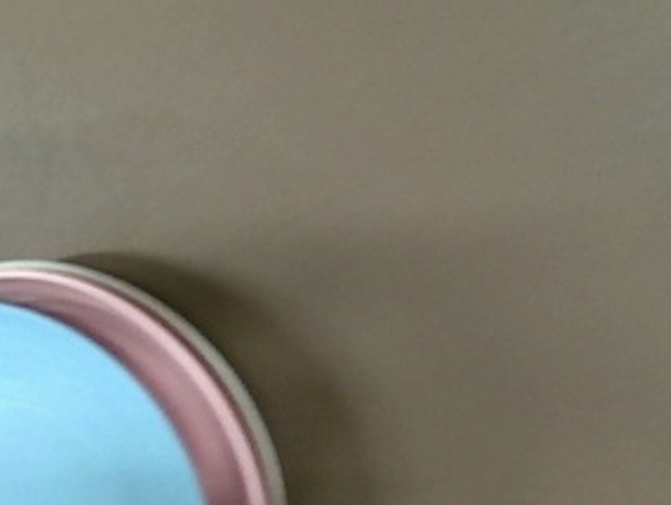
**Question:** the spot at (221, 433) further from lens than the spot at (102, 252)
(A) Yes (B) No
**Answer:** B

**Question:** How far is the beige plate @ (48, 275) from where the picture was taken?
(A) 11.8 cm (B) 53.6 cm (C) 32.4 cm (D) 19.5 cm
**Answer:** C

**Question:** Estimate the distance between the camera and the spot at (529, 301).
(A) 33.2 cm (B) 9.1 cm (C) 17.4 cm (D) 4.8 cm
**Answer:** A

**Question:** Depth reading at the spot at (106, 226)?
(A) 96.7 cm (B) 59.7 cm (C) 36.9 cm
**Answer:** C

